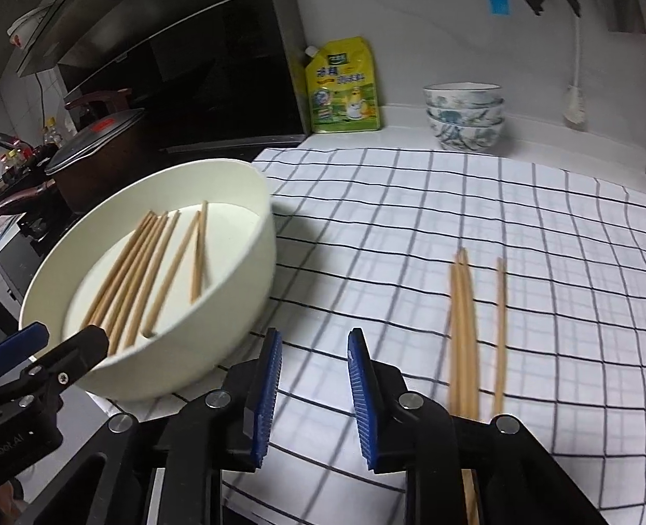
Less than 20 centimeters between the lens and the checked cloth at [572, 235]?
Nope.
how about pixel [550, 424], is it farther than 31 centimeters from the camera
Nope.
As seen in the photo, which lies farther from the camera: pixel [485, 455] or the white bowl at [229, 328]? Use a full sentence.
Between pixel [485, 455] and the white bowl at [229, 328], the object deeper in the scene is the white bowl at [229, 328].
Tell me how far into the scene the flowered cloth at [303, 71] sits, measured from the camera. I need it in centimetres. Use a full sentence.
This image doesn't seem to have a flowered cloth in it.
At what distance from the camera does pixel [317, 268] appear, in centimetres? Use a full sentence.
From the look of it, pixel [317, 268] is 29.7 centimeters from the camera.
